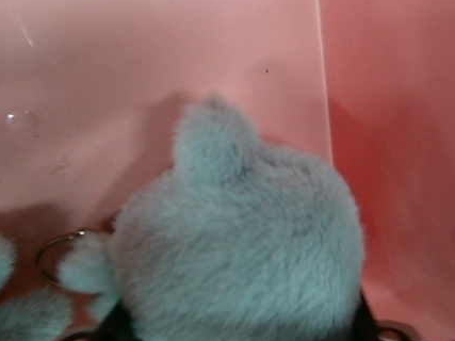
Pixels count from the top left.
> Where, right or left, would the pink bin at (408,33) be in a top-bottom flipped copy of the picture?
Right
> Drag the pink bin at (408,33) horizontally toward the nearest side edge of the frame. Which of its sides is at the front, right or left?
Right
